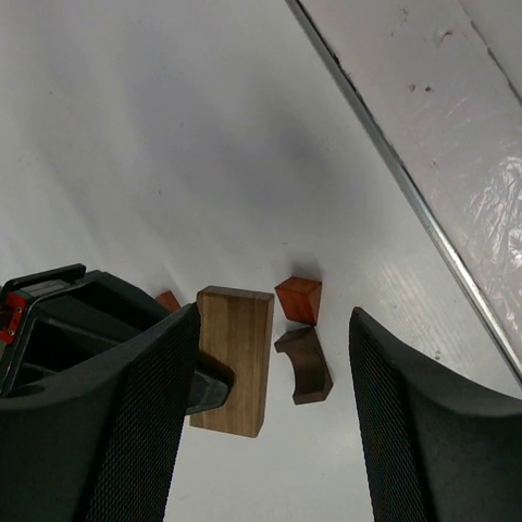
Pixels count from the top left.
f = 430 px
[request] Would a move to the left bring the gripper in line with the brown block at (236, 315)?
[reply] Yes.
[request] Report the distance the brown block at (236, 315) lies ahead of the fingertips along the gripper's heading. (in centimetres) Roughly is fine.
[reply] 1
